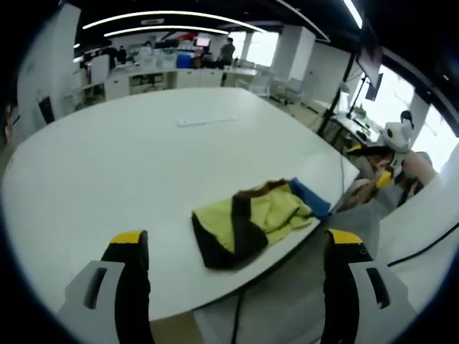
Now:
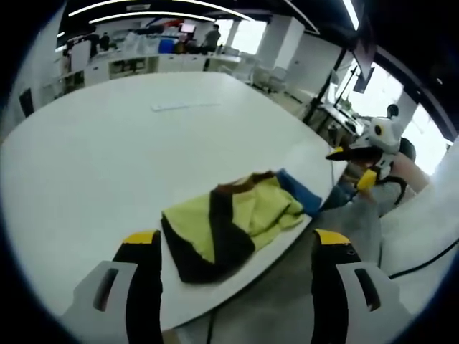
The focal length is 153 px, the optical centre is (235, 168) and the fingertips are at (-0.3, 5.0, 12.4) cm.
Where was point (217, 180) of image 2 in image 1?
[237, 186]
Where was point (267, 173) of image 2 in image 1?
[281, 181]
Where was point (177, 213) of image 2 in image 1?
[205, 212]
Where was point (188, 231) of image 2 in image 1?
[213, 226]
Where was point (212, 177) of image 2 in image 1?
[231, 184]
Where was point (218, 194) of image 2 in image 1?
[238, 198]
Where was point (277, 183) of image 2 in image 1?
[289, 190]
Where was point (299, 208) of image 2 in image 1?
[308, 211]
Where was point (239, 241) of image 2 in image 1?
[254, 236]
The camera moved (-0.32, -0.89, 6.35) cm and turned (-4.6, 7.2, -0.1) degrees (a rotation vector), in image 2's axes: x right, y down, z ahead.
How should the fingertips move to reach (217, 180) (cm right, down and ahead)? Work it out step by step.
Match in image 1: (237, 186)
Lens distortion: small
Corrected for the turn = (237, 186) rotated by (4.6, -7.2, 0.1) degrees = (218, 174)
Shift in y = 174 - 180 = -6 px, too small to triangulate
Depth by eye: about 34.2 cm
Right of the camera = (x - centre x) * depth / focal length = (217 - 235) * 34.2 / 153 = -4.0 cm
Down from the camera = (y - centre y) * depth / focal length = (180 - 168) * 34.2 / 153 = 2.7 cm
Offset = (right, down, depth) - fingertips = (-4.0, 2.7, 34.2) - (-0.3, 5.0, 12.4) = (-3.7, -2.3, 21.8) cm
Between the fingers? no
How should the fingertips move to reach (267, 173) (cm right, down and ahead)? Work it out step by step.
Match in image 1: (281, 181)
Lens distortion: small
Corrected for the turn = (281, 181) rotated by (4.6, -7.2, 0.1) degrees = (261, 169)
Shift in x = 261 - 267 = -6 px, too small to triangulate
Depth by eye: about 33.4 cm
Right of the camera: about 7.2 cm
Down from the camera: about 1.3 cm
Offset = (right, down, depth) - fingertips = (7.2, 1.3, 33.4) - (-0.3, 5.0, 12.4) = (7.5, -3.7, 21.0) cm
Between the fingers? no
